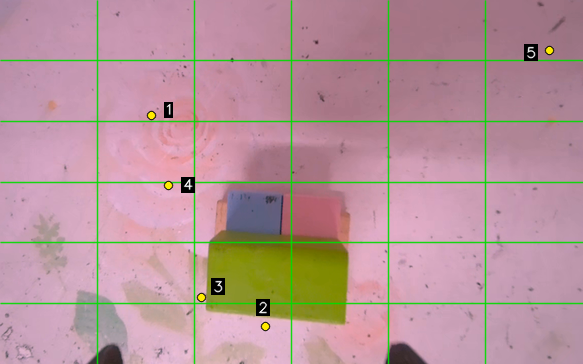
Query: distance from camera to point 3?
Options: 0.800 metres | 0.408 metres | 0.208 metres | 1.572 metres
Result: 0.208 metres
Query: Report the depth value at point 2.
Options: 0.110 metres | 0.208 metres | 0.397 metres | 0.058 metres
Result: 0.208 metres
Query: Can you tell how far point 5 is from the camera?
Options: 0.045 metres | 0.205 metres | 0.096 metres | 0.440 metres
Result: 0.205 metres
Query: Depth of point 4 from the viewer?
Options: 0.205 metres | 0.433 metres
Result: 0.205 metres
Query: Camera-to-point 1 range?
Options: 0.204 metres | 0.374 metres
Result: 0.204 metres
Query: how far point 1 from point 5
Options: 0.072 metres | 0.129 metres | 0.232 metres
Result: 0.232 metres
